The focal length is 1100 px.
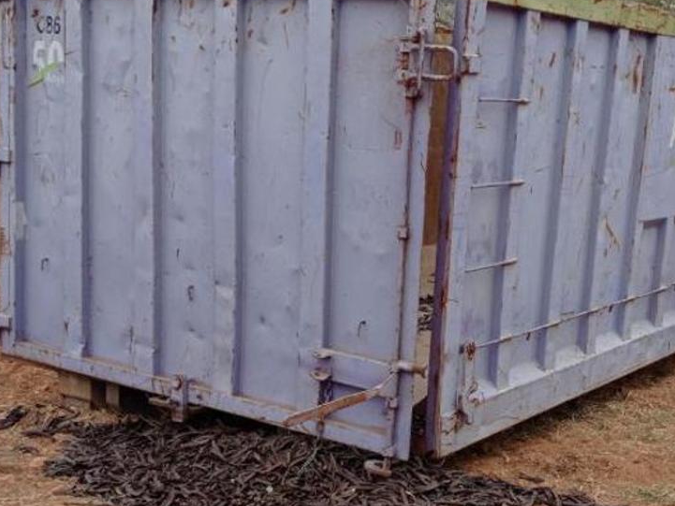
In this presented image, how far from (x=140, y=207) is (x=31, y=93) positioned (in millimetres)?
883

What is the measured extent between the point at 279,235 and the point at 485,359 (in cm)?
104

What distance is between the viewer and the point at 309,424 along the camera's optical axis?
4535mm

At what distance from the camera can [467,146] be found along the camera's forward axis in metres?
4.25

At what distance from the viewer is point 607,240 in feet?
18.1

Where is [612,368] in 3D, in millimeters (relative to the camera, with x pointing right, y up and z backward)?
(1467, -619, -5767)

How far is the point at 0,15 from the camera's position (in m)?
5.38

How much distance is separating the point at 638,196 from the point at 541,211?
3.46 feet

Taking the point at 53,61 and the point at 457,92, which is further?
the point at 53,61

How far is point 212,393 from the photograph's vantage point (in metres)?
4.82

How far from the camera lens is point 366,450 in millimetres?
4517

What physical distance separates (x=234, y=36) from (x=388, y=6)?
2.35ft

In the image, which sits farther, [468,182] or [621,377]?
[621,377]

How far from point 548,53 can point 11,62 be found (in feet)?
8.30

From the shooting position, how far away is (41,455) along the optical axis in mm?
4960

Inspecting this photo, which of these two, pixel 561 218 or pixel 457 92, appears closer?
pixel 457 92

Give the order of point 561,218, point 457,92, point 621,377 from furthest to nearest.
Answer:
point 621,377, point 561,218, point 457,92

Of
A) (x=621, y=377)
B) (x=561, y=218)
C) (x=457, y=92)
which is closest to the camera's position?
(x=457, y=92)

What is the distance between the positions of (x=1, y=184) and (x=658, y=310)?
3645 millimetres

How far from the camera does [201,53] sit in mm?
4661

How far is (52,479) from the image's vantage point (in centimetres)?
466

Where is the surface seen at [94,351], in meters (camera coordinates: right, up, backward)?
(-1.15, -0.47, -5.28)

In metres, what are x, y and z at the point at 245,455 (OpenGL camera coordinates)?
(-0.38, -0.85, -4.64)
